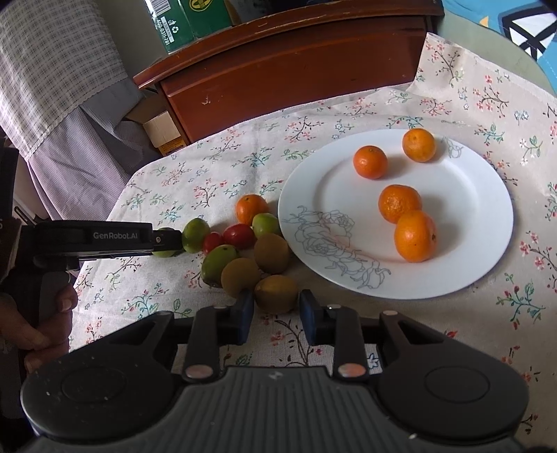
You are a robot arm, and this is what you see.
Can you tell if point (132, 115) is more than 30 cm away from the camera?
yes
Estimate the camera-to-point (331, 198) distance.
22.5 cm
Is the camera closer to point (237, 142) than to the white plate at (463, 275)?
no
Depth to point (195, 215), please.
28.4 cm
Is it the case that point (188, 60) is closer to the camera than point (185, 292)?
no
